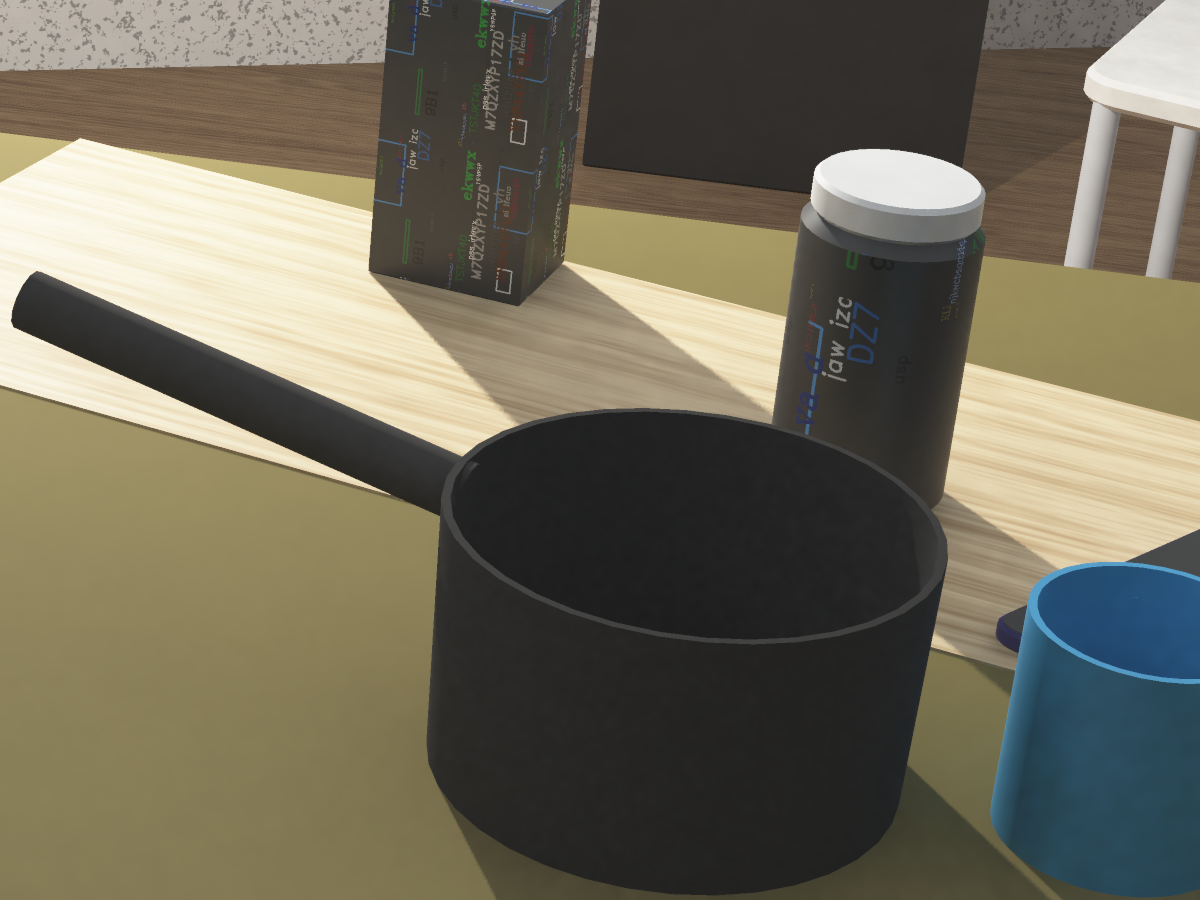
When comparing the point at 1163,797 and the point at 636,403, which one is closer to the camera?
the point at 1163,797

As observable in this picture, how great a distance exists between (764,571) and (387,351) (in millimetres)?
292

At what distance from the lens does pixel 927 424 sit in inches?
50.37

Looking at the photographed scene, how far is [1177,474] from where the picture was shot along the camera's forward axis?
1373mm

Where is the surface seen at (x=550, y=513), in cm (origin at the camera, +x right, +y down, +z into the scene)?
(-1.8, 2.3, 115.3)

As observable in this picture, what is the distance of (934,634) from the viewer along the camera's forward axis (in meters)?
1.22

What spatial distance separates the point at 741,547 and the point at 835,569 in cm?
3.8

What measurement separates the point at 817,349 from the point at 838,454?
5.40 inches

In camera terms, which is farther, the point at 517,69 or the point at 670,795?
the point at 517,69

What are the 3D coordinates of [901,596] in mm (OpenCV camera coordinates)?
(105, 51, 1120)

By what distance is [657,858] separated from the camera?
3.412 ft

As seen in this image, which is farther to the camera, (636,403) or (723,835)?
(636,403)

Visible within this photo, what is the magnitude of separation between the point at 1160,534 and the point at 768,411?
0.18m

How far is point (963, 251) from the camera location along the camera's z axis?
1.25 meters

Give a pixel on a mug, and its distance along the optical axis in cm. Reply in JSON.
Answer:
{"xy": [1106, 731], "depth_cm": 104.9}

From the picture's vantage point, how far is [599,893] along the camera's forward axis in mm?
1042

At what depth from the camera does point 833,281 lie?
4.117 feet

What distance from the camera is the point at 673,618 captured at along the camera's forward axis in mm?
1186
